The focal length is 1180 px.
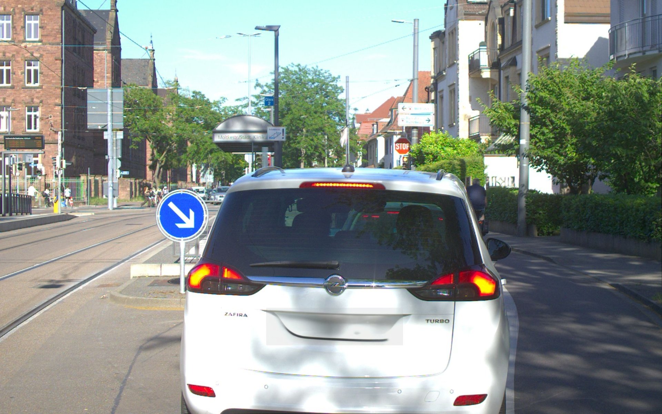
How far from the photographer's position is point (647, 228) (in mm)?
24686

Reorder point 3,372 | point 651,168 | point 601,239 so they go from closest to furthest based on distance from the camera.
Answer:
point 3,372 → point 601,239 → point 651,168

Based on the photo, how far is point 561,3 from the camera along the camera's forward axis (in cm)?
5047

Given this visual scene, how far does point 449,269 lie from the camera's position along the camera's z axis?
598 cm

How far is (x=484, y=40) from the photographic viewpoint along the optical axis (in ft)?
219

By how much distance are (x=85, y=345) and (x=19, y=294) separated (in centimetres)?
579

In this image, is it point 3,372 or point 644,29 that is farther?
point 644,29

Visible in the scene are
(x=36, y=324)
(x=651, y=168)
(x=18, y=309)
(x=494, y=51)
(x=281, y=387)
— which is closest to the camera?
(x=281, y=387)

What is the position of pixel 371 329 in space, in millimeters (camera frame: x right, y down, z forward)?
(218, 636, 5983)

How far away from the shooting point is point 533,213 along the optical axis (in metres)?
34.6

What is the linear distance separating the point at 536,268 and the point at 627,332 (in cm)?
968

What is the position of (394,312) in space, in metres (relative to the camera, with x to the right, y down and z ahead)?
(0.33, 0.54, 5.92)

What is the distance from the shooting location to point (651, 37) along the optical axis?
3800 cm

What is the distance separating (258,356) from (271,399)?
0.77 feet

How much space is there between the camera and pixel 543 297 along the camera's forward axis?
55.2ft

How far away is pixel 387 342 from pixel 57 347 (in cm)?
584

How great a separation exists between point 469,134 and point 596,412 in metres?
59.1

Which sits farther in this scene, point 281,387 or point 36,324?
point 36,324

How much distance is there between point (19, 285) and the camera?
1804 centimetres

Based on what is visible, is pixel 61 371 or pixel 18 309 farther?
pixel 18 309

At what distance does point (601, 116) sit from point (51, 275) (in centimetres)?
1584

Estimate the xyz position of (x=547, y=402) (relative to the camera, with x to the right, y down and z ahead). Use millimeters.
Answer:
(1603, 1457, 8678)

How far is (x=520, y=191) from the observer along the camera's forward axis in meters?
37.4
